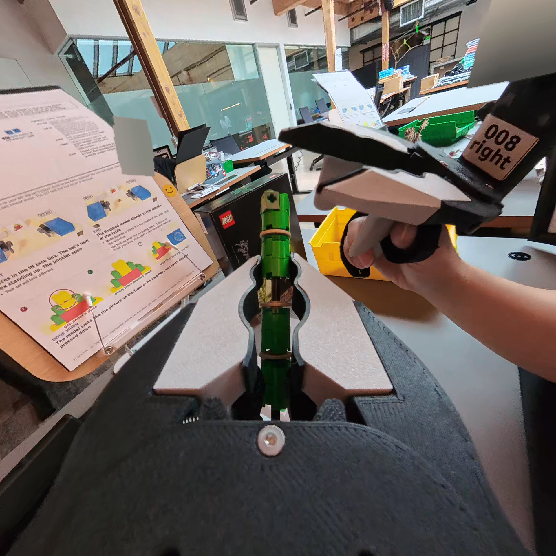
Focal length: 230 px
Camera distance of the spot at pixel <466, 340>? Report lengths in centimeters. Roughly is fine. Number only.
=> 37
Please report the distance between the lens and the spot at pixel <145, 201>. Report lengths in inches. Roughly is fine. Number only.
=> 17
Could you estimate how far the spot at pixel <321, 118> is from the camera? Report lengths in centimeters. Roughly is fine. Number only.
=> 406
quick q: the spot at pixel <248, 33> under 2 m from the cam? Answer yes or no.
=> no
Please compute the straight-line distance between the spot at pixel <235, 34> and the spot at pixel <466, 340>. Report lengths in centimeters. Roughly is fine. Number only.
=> 668
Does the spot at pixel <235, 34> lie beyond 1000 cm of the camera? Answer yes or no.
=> no
